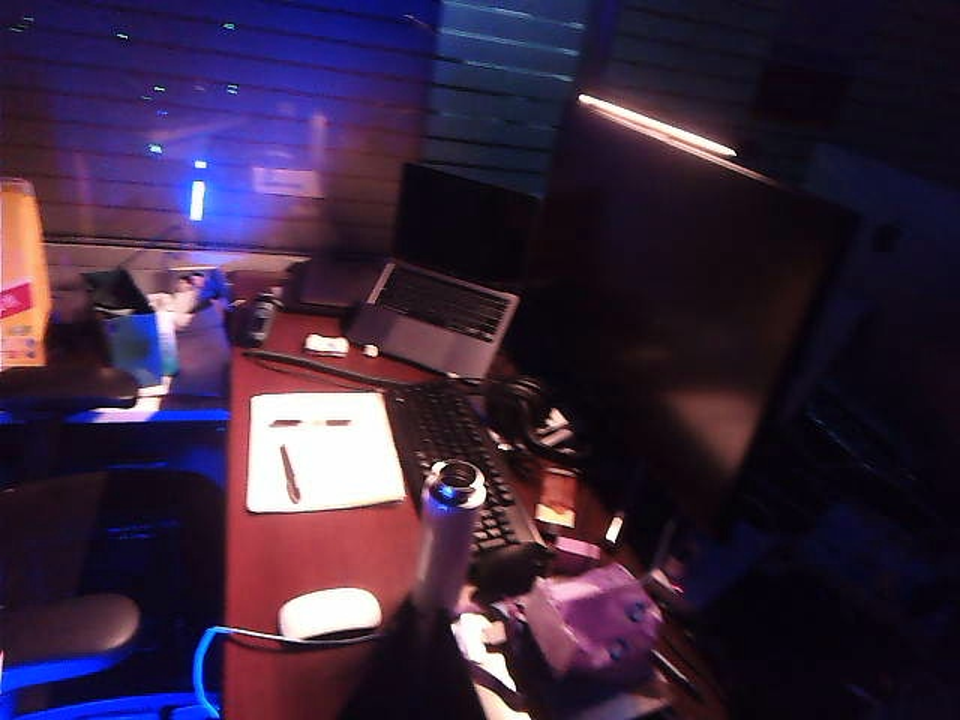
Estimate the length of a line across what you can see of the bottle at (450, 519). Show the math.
True size ≈ 18.9 cm
Opposite edges: (443, 610), (456, 460)
Size in pixels = √((456 - 443)² + (610 - 460)²) = 151 px
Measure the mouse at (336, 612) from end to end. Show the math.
True size ≈ 11.5 cm
Opposite edges: (280, 617), (380, 609)
Size in pixels = √((380 - 280)² + (617 - 609)²) = 100 px
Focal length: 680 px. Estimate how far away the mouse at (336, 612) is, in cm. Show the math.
Distance from the camera = focal length · true size / size in pixels = 680 · 11.5 / 100 = 78.2 cm
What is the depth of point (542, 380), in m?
1.267
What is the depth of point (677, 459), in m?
0.907
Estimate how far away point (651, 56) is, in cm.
163.6
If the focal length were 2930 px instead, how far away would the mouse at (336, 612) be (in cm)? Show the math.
Distance from the camera = focal length · true size / size in pixels = 2930 · 11.5 / 100 = 336.9 cm
